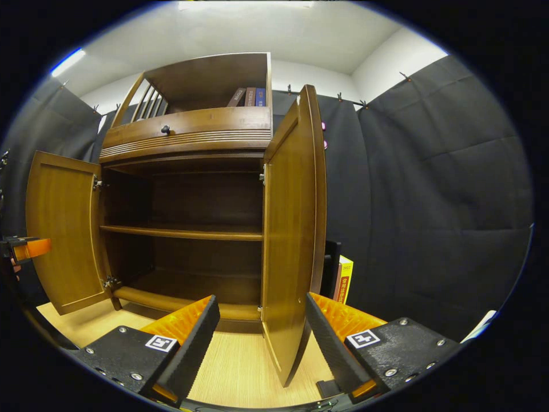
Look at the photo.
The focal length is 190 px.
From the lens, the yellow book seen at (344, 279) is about 49.8 centimeters away.
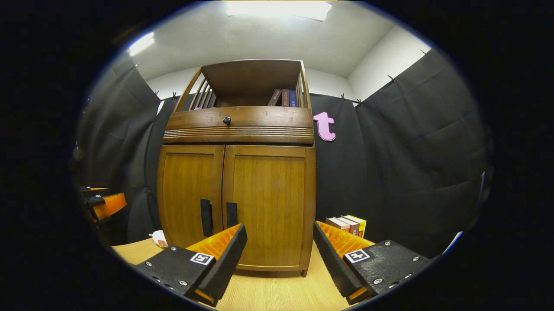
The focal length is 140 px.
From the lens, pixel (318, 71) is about 200.2 centimeters away.
